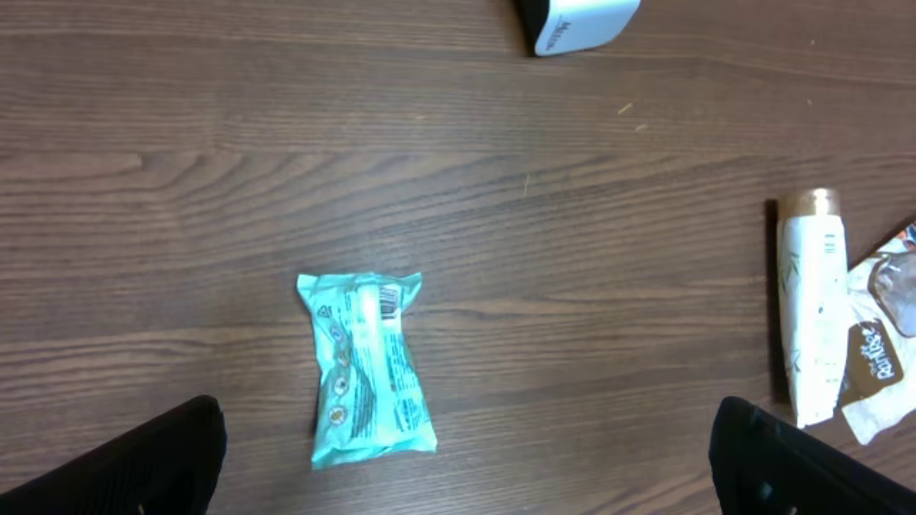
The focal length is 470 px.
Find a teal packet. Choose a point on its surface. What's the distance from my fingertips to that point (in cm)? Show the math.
Where the fingertips would meet: at (454, 423), depth ≈ 9.5 cm
Teal packet: at (374, 414), depth ≈ 30.5 cm
Forward = object depth - fingertip depth = 30.5 - 9.5 = 21.0 cm
Right of the fingertips ≈ -5.5 cm
Down from the fingertips ≈ 6.8 cm
Distance = sqrt(forward^2 + right^2 + down^2) = sqrt(21.0^2 + (-5.5)^2 + 6.8^2) = 22.7 cm
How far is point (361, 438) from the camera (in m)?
0.304
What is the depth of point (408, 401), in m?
0.313
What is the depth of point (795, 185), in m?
0.469
